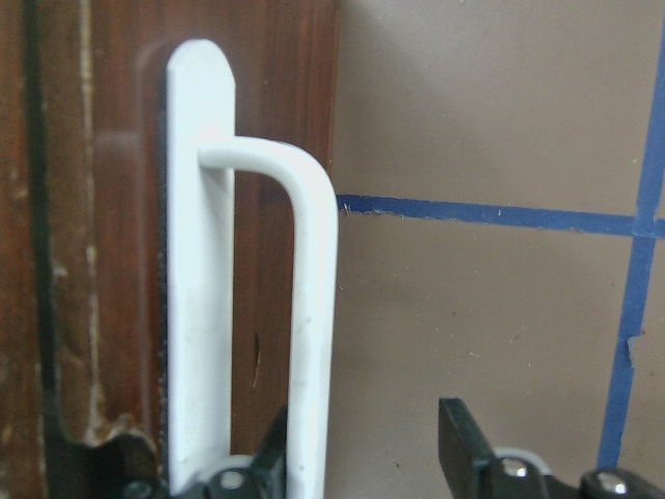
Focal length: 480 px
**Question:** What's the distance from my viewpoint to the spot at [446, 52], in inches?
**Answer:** About 9.5 inches.

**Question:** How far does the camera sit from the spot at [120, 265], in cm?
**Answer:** About 10.5 centimeters.

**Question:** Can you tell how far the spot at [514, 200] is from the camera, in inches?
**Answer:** About 9.5 inches.

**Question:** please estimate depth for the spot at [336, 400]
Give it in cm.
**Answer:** About 28.8 centimeters.

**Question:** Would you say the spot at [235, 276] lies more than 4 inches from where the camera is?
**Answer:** Yes.

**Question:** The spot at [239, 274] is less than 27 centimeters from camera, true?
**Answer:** Yes.

